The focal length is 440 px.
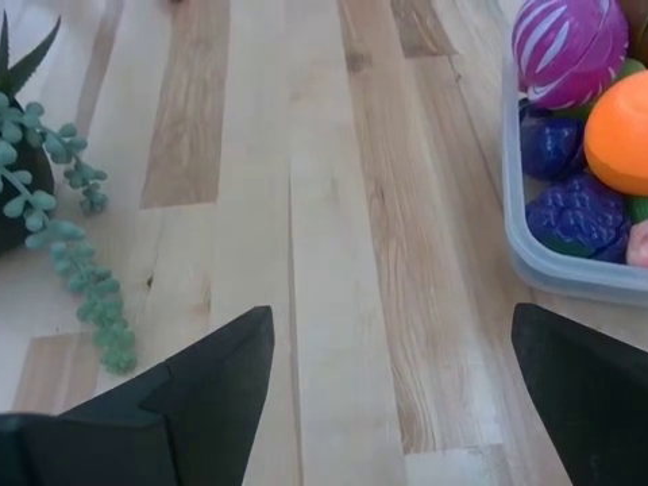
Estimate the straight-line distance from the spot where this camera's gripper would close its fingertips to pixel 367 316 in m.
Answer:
0.112

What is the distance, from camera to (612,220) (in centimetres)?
18.4

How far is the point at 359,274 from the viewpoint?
0.231m

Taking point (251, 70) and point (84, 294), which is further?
point (251, 70)

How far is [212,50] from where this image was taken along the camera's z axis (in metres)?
0.340

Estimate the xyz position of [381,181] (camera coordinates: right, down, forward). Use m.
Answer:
(0.035, -0.037, 0.263)

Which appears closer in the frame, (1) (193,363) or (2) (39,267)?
(1) (193,363)

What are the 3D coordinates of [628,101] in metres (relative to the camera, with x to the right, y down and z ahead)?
(0.126, -0.059, 0.173)

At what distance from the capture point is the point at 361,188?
0.855ft

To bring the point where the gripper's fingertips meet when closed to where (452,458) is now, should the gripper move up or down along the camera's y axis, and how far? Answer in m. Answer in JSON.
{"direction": "down", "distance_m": 0.073}

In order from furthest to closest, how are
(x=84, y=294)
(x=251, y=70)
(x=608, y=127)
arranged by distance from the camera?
(x=251, y=70), (x=84, y=294), (x=608, y=127)

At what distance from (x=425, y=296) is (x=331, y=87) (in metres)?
0.169

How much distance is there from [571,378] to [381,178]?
196mm

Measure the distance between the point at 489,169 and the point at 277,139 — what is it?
135mm

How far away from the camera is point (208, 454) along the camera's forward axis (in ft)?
0.235

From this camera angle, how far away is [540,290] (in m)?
0.218

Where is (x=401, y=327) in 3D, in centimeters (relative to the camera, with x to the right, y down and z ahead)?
(3.9, 4.2, 21.5)

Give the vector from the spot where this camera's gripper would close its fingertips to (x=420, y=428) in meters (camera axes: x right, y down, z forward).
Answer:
(0.025, 0.062, 0.082)

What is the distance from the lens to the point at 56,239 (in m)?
0.227

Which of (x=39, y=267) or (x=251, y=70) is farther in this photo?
(x=251, y=70)

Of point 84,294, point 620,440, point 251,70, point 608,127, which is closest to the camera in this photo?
point 620,440

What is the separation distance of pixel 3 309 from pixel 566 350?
263 mm

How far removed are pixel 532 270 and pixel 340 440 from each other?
113 mm

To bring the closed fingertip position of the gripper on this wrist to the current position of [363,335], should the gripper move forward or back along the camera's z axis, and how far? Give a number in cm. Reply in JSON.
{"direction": "forward", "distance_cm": 10.6}

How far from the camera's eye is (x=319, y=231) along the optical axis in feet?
0.811

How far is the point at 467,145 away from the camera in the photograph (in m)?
0.273

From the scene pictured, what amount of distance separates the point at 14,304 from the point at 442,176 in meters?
0.245
